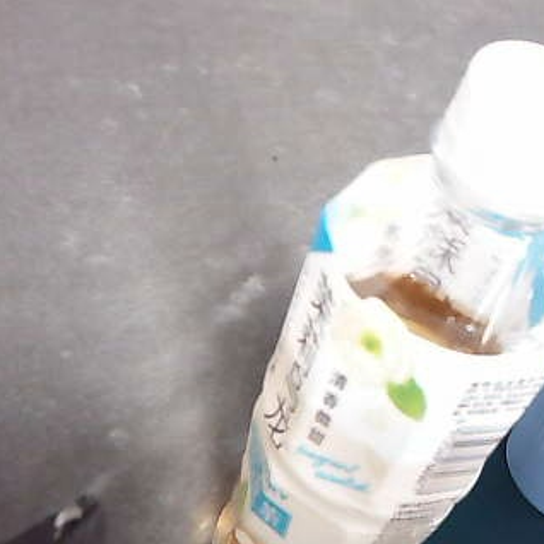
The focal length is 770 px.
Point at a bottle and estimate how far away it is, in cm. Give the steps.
Location: (443, 293)
Edges: (304, 264), (517, 417)
Apparent size = √((517 − 304)² + (417 − 264)²) = 262 px
True size ≈ 5.8 cm
Depth = focal length × true size / apparent size = 770 × 5.8 / 262 = 17.0 cm
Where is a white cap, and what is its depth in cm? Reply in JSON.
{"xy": [527, 130], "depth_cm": 13.3}
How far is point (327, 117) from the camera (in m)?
0.474
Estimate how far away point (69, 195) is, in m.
0.376
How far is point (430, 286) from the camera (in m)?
0.155
